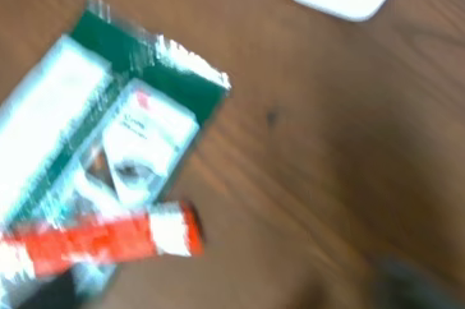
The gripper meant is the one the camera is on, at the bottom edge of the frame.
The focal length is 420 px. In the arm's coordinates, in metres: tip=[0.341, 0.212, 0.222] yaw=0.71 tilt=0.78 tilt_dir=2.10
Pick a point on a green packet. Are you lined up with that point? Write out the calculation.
Green packet: pixel (84, 142)
Where the gripper would land, going straight down: (166, 290)
Gap right in the image ≈ -0.068 m
Gap up in the image ≈ 0.106 m
Image right, in the arm's axes = (cos(yaw), sin(yaw)) = (cos(0.71), sin(0.71)) = (0.758, 0.652)
Image up, in the arm's axes = (-sin(yaw), cos(yaw)) = (-0.652, 0.758)
Move = gap right · image right + gap up · image up = -0.068 · (0.758, 0.652) + 0.106 · (-0.652, 0.758) = (-0.121, 0.036) m
Goal = tip + move = (0.341, 0.212) + (-0.121, 0.036) = (0.220, 0.248) m
Length of the move = √((-0.121)² + 0.036²) = 0.126 m
Lined up (within 0.02 m)? 0.126 ≥ 0.02, so no
